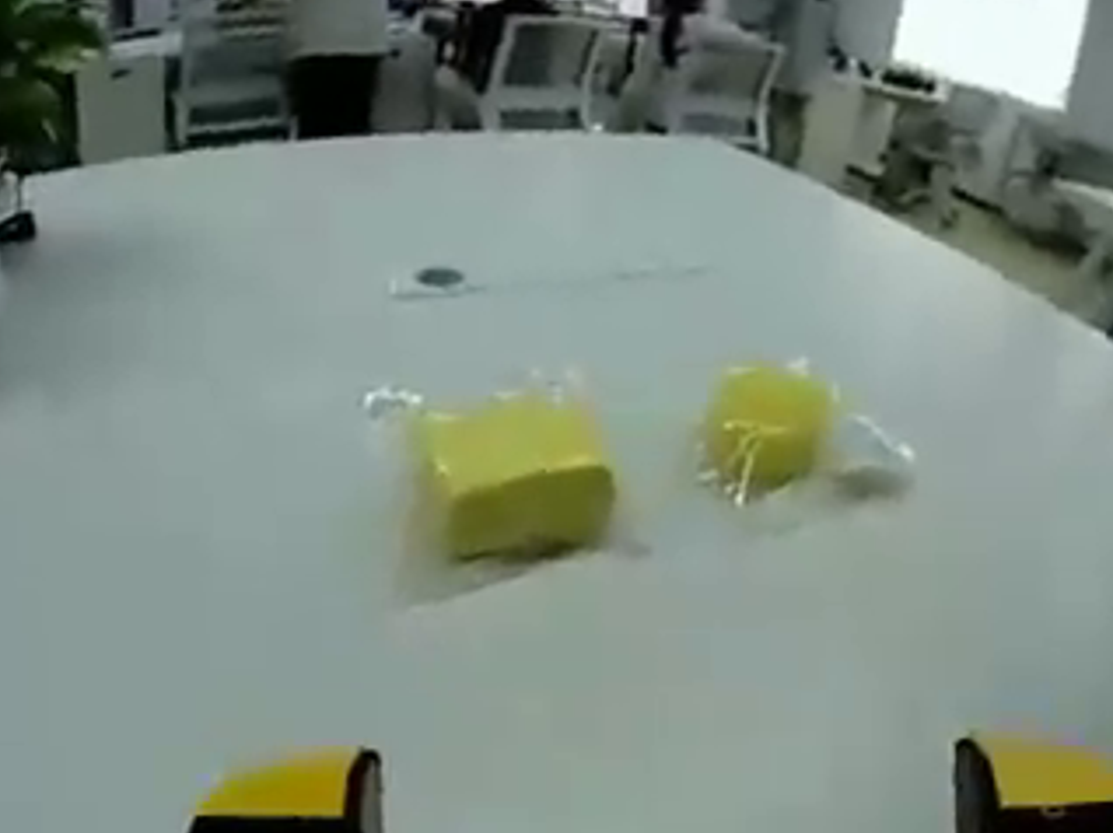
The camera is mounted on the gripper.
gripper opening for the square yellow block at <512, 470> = 3.4 inches
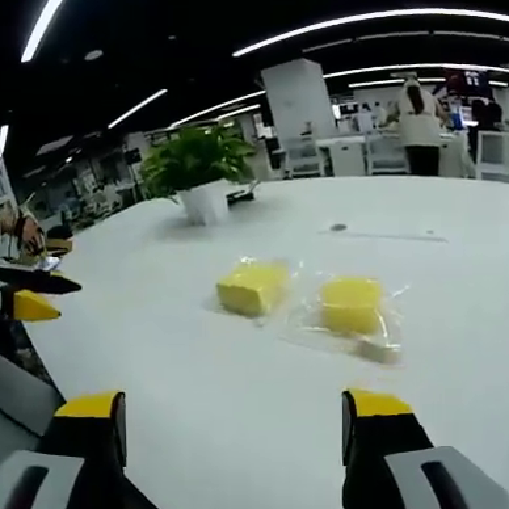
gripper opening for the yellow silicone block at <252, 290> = 4.0 inches
